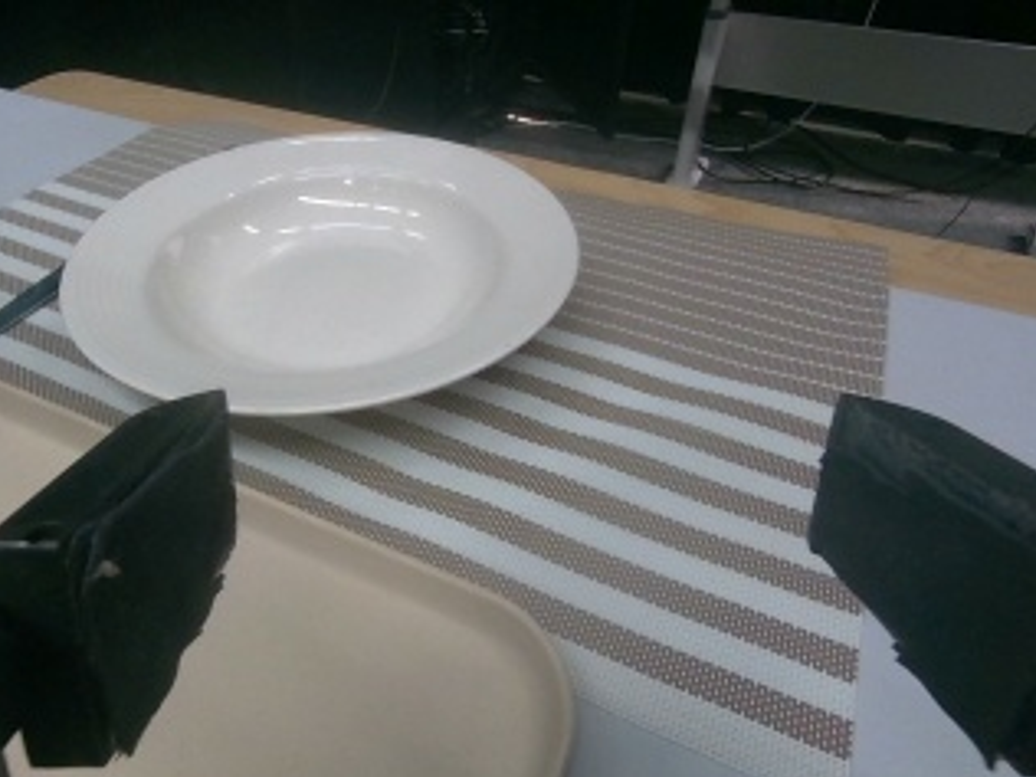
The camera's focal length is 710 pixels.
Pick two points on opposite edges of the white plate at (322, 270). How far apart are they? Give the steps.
True size ≈ 20.5 cm
Opposite edges: (67, 273), (575, 273)
Size in pixels = 575 − 67 = 508 px
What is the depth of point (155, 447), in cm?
7.1
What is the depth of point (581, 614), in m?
0.21
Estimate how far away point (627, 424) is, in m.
0.27
